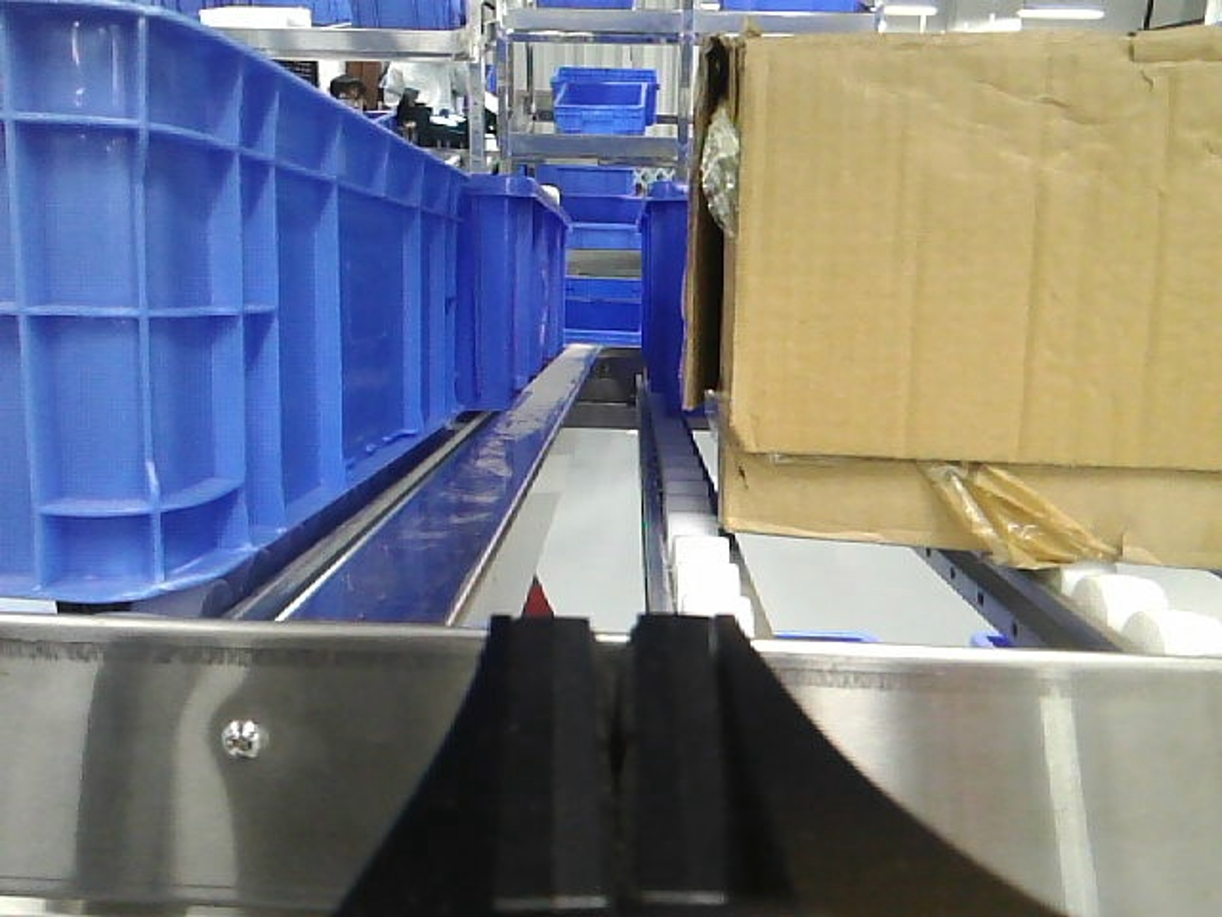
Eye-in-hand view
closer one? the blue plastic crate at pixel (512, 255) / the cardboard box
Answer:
The cardboard box
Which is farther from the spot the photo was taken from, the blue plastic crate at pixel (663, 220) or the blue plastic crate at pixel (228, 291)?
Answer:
The blue plastic crate at pixel (663, 220)
